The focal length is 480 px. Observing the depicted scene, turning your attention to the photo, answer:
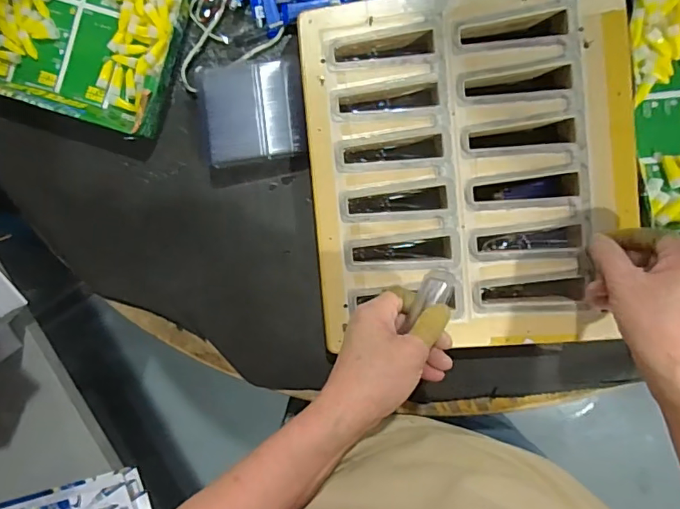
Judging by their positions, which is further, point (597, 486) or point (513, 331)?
point (597, 486)

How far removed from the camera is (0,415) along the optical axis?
0.531 meters

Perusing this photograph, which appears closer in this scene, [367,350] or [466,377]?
[367,350]

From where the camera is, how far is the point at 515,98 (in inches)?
18.65

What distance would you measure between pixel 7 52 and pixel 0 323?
12.12 inches

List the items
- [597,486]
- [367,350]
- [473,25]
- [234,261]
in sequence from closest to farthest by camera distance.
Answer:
1. [367,350]
2. [473,25]
3. [234,261]
4. [597,486]

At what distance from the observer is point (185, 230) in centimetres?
51.9

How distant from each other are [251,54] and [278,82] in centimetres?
4.4

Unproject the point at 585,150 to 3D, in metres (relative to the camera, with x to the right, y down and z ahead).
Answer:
(0.218, -0.095, 0.475)

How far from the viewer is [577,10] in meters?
0.470

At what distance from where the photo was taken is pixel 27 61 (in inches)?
19.13

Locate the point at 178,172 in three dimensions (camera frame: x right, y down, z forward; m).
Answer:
(-0.182, -0.091, 0.508)

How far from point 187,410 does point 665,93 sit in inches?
49.86

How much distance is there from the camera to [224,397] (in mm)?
1387

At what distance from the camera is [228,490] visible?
0.336 metres

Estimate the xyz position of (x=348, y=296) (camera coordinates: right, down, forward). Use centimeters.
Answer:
(0.4, 4.2, 48.2)

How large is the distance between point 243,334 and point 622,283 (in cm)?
35.3

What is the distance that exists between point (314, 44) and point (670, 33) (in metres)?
0.325

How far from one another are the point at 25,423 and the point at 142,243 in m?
0.265

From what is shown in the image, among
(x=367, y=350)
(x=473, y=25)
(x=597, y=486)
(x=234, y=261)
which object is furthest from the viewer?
(x=597, y=486)

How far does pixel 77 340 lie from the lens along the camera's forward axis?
1179 mm

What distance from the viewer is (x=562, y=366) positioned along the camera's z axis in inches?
20.93

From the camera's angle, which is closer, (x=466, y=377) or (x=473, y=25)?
(x=473, y=25)
